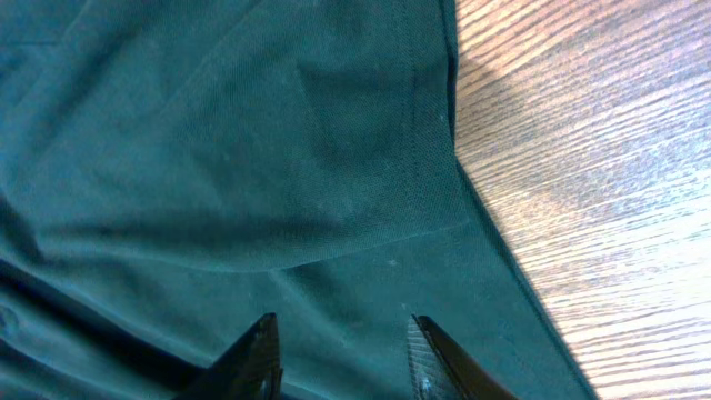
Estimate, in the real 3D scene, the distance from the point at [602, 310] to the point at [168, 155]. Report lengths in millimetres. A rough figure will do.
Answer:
225 mm
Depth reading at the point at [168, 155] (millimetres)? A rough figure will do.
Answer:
193 mm
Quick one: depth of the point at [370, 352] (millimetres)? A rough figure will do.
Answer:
188 mm
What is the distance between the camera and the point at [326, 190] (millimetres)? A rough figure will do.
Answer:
172 mm
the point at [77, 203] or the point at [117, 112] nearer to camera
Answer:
the point at [117, 112]
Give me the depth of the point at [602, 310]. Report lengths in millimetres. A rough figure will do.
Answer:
158 mm
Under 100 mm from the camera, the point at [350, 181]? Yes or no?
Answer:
no
